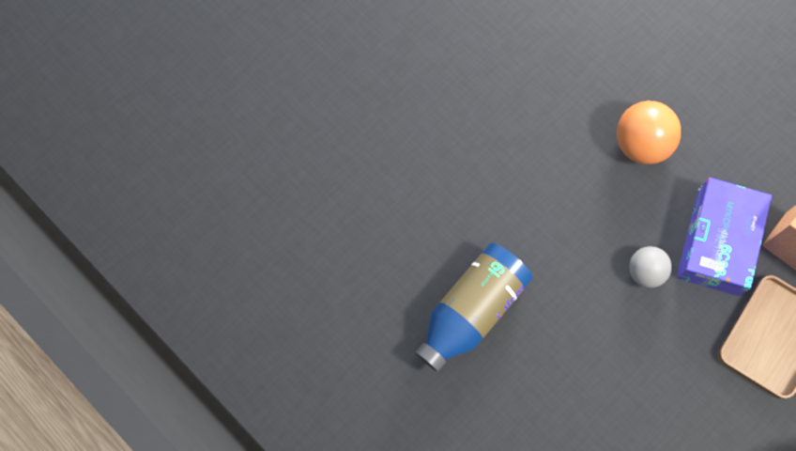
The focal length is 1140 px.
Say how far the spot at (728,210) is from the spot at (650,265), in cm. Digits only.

10.1

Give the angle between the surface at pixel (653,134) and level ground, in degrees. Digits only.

23

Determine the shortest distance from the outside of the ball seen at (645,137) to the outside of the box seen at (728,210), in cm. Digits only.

4.5

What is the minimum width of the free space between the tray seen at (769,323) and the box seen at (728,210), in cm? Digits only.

1.1

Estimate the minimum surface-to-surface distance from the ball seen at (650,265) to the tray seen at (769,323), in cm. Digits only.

8.4

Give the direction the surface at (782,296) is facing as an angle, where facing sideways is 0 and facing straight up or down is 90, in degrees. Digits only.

90

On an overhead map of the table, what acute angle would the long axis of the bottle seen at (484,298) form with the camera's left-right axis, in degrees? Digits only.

50

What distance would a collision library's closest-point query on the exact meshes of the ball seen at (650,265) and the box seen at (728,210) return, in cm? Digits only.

1.1

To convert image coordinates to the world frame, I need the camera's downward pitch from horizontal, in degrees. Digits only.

76

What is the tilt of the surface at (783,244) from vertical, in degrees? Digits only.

0

